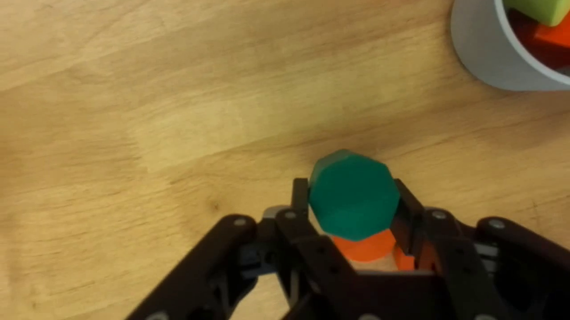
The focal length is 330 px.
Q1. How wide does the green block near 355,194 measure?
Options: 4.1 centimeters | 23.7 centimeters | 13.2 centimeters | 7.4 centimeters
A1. 4.1 centimeters

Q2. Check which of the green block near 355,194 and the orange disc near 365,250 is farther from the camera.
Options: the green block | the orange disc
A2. the orange disc

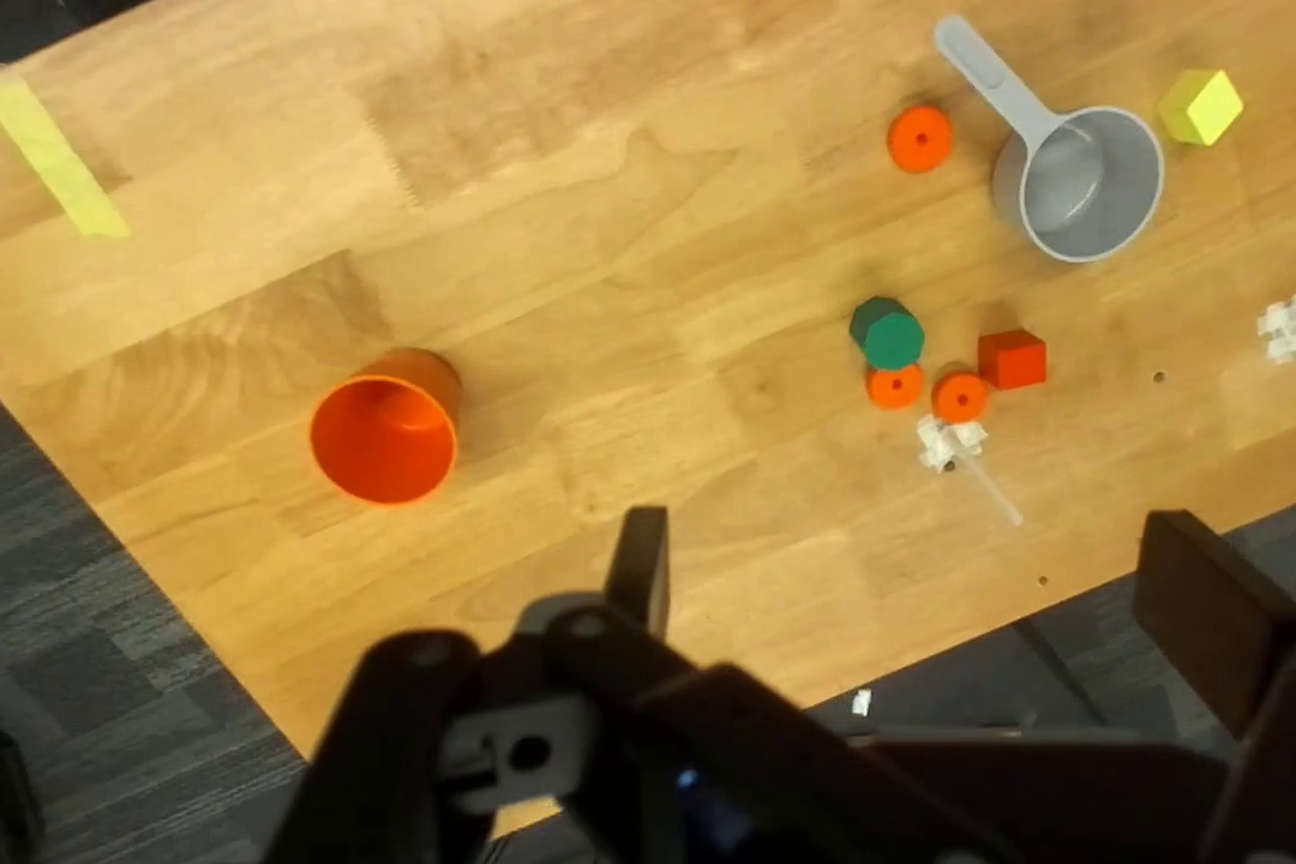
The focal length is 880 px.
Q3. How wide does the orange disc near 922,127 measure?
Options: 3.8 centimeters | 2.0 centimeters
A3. 3.8 centimeters

